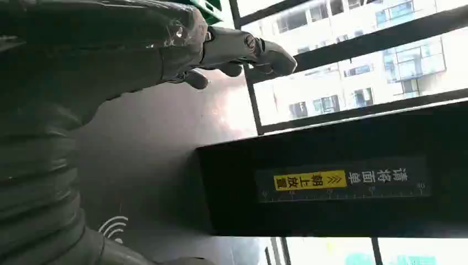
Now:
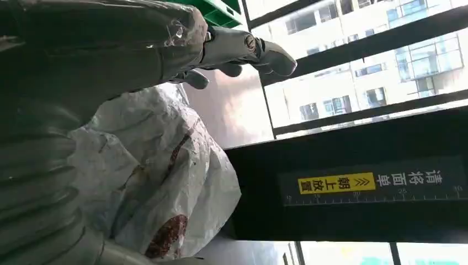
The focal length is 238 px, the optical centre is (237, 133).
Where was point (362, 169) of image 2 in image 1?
[335, 167]
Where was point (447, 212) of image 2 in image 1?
[411, 208]
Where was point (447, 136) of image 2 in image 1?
[413, 136]
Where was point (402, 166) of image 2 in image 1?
[372, 164]
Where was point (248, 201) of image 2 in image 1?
[226, 197]
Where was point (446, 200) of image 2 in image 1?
[411, 197]
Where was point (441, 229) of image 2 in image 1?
[406, 224]
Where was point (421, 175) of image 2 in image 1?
[389, 173]
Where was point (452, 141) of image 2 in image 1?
[417, 141]
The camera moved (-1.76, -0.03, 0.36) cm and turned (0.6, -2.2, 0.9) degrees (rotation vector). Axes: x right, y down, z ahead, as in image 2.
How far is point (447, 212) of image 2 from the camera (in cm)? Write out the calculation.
In image 1: (411, 208)
Lens distortion: small
With the camera's turn undone = (411, 208) rotated by (-0.6, 2.2, -0.9) degrees = (427, 210)
Shift in x = 427 - 447 = -20 px
Pixels from centre = 427 - 237 = 190 px
Depth = (focal length · move right - pixels from centre · move ahead) / shift = (238 · (-1.76) - 190 · 0.36) / (-20) = (-418.88 - 68.4) / (-20) = -487.28 / (-20) = 24.4 cm
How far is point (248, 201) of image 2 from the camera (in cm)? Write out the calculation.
In image 1: (226, 197)
Lens distortion: small
With the camera's turn undone = (226, 197) rotated by (-0.6, 2.2, -0.9) degrees = (236, 200)
Shift in x = 236 - 248 = -12 px
Pixels from centre = 236 - 237 = -1 px
Depth = (focal length · move right - pixels from centre · move ahead) / shift = (238 · (-1.76) - (-1) · 0.36) / (-12) = (-418.88 - (-0.36)) / (-12) = -418.52 / (-12) = 34.9 cm
